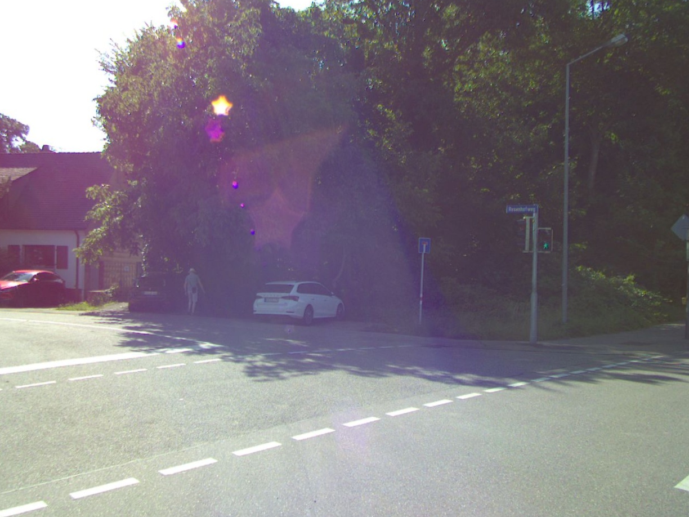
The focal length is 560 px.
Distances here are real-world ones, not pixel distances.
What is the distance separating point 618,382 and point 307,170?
1389cm

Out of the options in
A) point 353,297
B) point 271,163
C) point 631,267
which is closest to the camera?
point 271,163

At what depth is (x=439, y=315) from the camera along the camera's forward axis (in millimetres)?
17442

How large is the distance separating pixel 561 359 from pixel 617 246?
19.5m

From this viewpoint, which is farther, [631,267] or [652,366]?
[631,267]

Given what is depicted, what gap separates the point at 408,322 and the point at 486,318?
2523mm

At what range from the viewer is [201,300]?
908 inches

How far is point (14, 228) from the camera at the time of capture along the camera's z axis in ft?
89.6

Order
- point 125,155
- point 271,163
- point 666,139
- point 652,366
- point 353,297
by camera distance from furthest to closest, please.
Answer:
point 666,139 → point 353,297 → point 271,163 → point 125,155 → point 652,366

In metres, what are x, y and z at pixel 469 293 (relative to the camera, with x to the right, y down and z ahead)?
(4.47, 1.24, 21.27)

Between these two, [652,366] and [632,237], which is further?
[632,237]

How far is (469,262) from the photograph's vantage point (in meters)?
27.1

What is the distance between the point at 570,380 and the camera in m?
8.60

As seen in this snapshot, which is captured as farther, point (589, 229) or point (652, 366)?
point (589, 229)

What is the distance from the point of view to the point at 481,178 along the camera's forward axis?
89.7ft

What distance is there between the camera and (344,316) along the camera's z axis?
21564mm

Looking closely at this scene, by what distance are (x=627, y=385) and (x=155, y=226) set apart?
1702 centimetres

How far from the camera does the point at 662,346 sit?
595 inches

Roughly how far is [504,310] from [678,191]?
15.3 metres

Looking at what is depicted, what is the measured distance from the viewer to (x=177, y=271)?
2835 cm

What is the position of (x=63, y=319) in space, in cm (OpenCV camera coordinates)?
(-805, 168, 1509)

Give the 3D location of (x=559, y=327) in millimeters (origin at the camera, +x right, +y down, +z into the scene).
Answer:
(6445, 2032, 17966)

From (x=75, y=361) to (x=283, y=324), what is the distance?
8799mm
